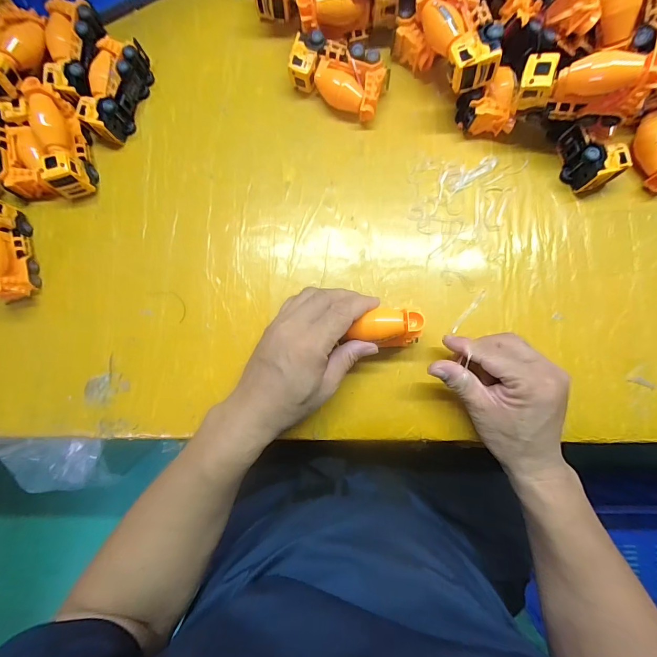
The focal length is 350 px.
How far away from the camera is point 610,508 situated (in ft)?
3.55

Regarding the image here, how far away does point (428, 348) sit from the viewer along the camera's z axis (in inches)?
13.87

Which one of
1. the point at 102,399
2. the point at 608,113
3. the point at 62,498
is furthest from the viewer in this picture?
the point at 62,498

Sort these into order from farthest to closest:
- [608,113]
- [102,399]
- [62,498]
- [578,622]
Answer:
[62,498]
[102,399]
[608,113]
[578,622]

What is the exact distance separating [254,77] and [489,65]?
0.831 feet

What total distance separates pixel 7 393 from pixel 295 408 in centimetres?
33.3

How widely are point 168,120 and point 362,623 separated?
1.664 ft

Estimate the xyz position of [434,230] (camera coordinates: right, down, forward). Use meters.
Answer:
(0.111, -0.103, 0.370)

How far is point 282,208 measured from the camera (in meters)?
0.38

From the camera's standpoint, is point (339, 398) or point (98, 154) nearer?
point (339, 398)

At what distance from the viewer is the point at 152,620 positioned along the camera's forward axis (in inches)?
11.39

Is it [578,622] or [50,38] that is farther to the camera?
[50,38]

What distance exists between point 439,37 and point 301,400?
361 mm

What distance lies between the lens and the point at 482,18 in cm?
31.6

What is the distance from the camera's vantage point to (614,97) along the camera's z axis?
29.8 centimetres

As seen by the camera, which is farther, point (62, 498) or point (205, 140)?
point (62, 498)

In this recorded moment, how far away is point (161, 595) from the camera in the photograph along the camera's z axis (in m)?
0.29

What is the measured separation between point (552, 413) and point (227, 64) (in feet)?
1.63

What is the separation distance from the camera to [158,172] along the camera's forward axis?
398 mm

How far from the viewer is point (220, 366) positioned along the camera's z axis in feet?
1.20

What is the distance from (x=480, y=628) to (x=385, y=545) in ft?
0.26

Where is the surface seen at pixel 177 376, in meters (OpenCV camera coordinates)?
(-0.158, 0.050, 0.368)

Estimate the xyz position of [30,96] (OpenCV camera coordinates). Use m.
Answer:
(-0.302, -0.235, 0.358)
